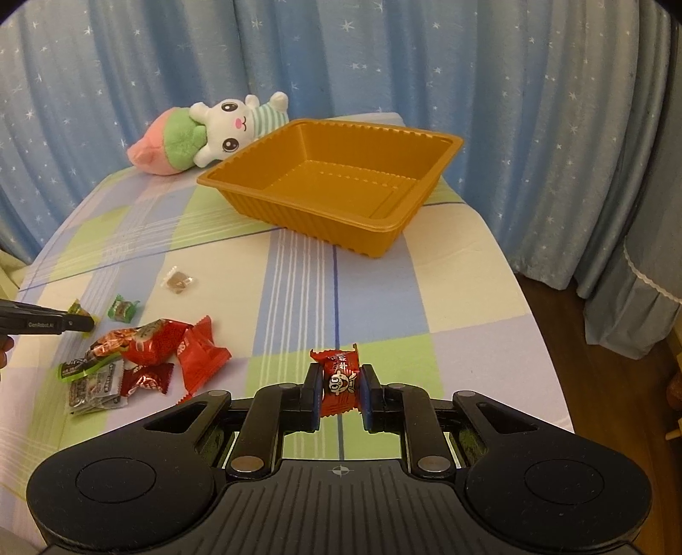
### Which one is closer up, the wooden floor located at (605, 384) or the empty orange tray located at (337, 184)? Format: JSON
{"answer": "empty orange tray"}

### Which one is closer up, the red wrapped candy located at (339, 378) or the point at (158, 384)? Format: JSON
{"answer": "red wrapped candy located at (339, 378)"}

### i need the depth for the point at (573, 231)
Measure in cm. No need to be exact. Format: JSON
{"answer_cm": 96}

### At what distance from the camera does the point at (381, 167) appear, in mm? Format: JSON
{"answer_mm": 421}

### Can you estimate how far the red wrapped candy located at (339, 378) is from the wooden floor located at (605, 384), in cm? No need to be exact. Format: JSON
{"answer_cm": 129}

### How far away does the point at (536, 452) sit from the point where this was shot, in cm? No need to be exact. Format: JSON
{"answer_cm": 5}

